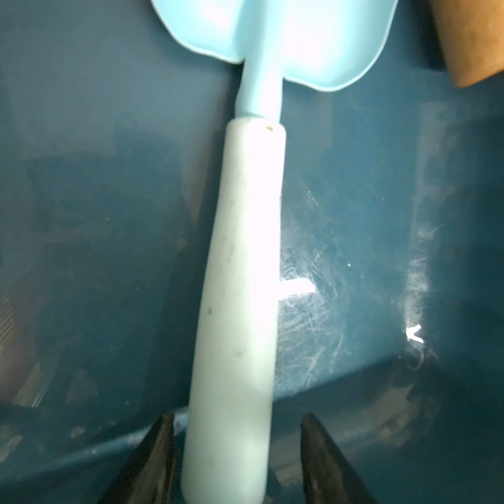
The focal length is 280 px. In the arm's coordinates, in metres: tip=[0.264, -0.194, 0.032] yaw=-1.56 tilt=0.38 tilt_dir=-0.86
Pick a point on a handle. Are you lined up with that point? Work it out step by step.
Handle: pixel (225, 466)
Going straight down, the gripper lands at: (241, 403)
Gap right in the picture ≈ -0.010 m
Gap up in the picture ≈ 0.001 m
Picture right, in the arm's axes = (cos(yaw), sin(yaw)) = (cos(-1.56), sin(-1.56)) = (0.011, -1.000)
Picture up, in the arm's axes = (-sin(yaw), cos(yaw)) = (1.000, 0.011)
Move = gap right · picture right + gap up · picture up = -0.010 · (0.011, -1.000) + 0.001 · (1.000, 0.011) = (0.001, 0.010) m
Goal = tip + move = (0.264, -0.194) + (0.001, 0.010) = (0.265, -0.184) m
Length of the move = √(0.001² + 0.010²) = 0.010 m
Lined up (within 0.02 m)? 0.010 < 0.02, so yes
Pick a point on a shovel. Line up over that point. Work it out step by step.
Shovel: pixel (314, 43)
Going straight down, the gripper lands at: (241, 403)
Gap right in the picture ≈ 0.028 m
Gap up in the picture ≈ 0.109 m
Picture right, in the arm's axes = (cos(yaw), sin(yaw)) = (cos(-1.56), sin(-1.56)) = (0.011, -1.000)
Picture up, in the arm's axes = (-sin(yaw), cos(yaw)) = (1.000, 0.011)
Move = gap right · picture right + gap up · picture up = 0.028 · (0.011, -1.000) + 0.109 · (1.000, 0.011) = (0.109, -0.027) m
Goal = tip + move = (0.264, -0.194) + (0.109, -0.027) = (0.373, -0.221) m
Length of the move = √(0.109² + (-0.027)²) = 0.112 m
Lined up already (within 0.02 m)? 0.112 ≥ 0.02, so no
